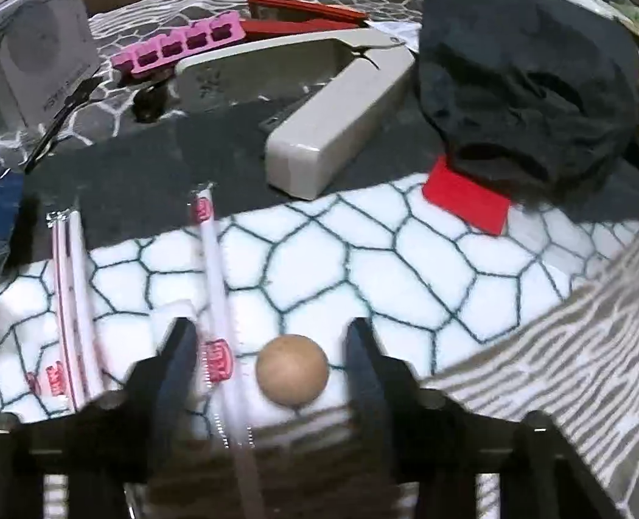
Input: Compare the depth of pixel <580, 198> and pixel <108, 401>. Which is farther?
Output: pixel <580, 198>
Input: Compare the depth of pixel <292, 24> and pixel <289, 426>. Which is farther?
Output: pixel <292, 24>
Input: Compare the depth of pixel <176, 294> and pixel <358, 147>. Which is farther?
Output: pixel <358, 147>
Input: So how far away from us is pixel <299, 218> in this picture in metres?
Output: 0.169
